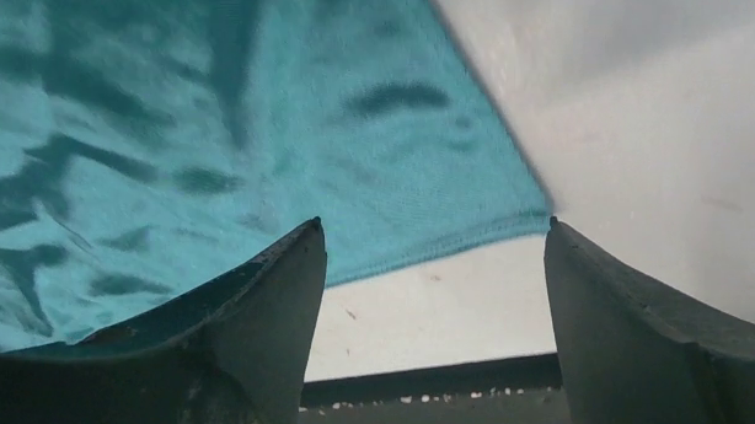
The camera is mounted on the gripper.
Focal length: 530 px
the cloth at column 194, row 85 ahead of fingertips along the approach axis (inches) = 2.3
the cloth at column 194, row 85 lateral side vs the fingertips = left
